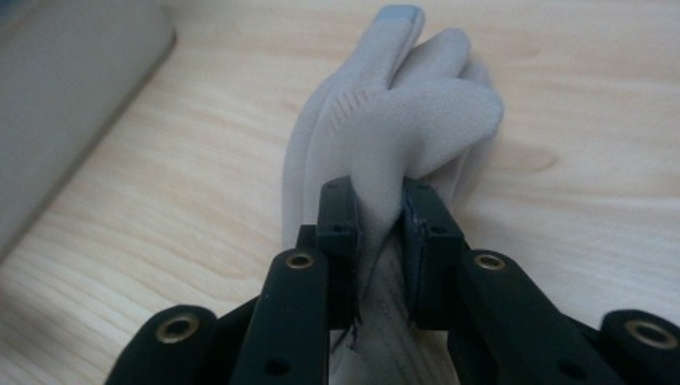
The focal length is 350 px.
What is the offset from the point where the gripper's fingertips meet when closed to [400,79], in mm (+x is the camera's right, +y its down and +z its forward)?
(15, -53, 23)

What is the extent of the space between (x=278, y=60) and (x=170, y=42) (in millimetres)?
90

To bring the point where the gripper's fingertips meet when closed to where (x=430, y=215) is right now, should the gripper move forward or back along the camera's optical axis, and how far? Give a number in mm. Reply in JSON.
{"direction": "back", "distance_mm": 32}

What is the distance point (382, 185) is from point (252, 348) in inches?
2.23

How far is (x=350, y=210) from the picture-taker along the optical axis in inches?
3.22

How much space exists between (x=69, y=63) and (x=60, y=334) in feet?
0.46

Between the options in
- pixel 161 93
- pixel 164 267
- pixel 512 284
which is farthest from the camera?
pixel 161 93

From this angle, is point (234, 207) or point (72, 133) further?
point (72, 133)

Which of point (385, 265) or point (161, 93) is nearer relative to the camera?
point (385, 265)

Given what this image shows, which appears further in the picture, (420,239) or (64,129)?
(64,129)

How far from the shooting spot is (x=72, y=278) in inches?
6.68

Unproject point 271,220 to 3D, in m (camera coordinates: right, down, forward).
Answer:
(-0.031, 0.013, 0.162)

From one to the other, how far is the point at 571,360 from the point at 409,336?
40 millimetres

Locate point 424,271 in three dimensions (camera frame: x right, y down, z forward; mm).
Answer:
(19, 17, 76)

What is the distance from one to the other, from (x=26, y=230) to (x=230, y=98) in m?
0.13

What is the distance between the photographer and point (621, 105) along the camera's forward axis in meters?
0.15

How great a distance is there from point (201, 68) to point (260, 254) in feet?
0.48

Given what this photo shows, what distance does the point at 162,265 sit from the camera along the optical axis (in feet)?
0.53

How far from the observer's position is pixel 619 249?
12.4cm

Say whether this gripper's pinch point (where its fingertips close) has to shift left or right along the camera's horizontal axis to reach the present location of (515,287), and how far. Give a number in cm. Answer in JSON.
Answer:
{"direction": "right", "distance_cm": 2.3}

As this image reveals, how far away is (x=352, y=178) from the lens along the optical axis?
0.323ft

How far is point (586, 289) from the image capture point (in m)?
0.12

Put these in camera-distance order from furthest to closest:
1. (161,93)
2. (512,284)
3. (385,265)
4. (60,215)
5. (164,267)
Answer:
(161,93), (60,215), (164,267), (385,265), (512,284)

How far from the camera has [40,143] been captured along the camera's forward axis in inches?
7.36

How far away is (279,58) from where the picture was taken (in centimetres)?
22.0

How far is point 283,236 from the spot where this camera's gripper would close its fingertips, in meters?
0.05

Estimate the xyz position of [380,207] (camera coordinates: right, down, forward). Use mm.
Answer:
(11, 4, 93)
